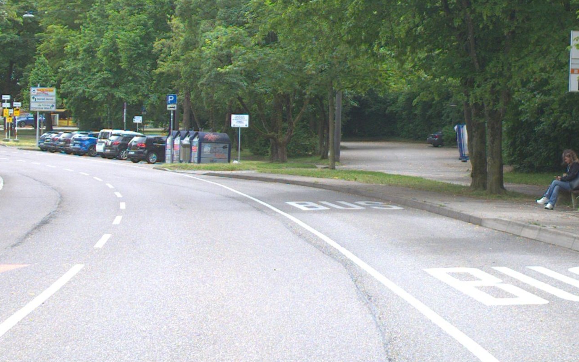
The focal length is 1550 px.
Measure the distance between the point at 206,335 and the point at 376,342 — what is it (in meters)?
1.32

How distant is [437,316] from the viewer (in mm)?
13123

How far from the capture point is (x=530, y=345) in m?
11.3

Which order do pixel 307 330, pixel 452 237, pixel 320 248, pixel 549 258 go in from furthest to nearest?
pixel 452 237, pixel 320 248, pixel 549 258, pixel 307 330

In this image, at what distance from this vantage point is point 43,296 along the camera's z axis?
14.7 metres

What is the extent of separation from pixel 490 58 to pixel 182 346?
27.9m

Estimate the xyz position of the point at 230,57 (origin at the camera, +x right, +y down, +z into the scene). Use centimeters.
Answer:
(-245, -513, 6473)

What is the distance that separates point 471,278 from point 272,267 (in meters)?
2.47

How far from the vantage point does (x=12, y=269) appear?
17.5m

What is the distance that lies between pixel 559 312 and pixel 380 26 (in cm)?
3030

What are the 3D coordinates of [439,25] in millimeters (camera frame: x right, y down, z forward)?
(4198, -4321, 43421)

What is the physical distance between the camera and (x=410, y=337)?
460 inches

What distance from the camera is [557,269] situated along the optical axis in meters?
17.4

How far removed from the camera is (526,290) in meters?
15.2

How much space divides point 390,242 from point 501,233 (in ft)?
8.88

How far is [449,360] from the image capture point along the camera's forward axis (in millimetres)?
10657

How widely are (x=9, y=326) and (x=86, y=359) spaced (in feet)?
6.41

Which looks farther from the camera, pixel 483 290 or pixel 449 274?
pixel 449 274

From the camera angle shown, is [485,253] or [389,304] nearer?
[389,304]

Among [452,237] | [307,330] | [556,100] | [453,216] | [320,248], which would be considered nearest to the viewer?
[307,330]

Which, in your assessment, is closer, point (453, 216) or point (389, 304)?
point (389, 304)

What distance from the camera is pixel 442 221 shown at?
26.6 metres

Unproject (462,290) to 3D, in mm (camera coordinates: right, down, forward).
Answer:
(1717, 1075, 15356)
